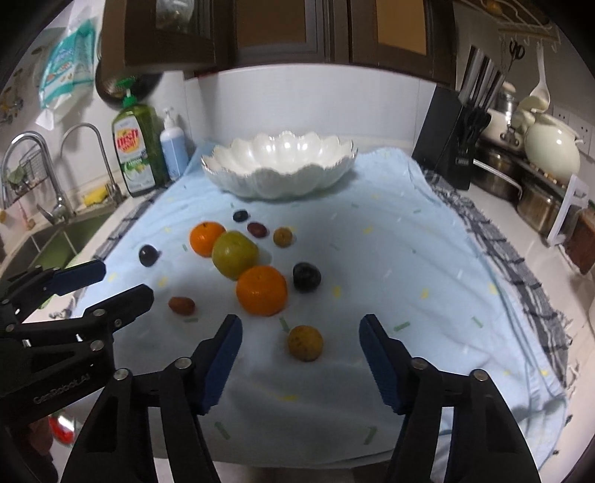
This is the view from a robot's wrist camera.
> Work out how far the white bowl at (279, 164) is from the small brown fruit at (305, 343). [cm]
42.0 cm
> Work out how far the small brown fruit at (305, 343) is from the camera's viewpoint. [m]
0.157 m
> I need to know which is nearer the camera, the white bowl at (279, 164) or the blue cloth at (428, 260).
The blue cloth
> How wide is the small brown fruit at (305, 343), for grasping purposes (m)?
0.027 m
